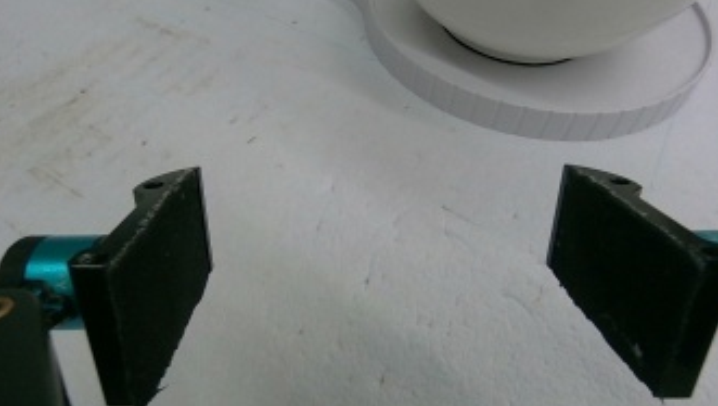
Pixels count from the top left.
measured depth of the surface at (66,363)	0.135 m
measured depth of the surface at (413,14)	0.233 m
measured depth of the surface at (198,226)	0.100 m
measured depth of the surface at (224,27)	0.247 m
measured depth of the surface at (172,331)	0.086 m
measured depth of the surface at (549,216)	0.178 m
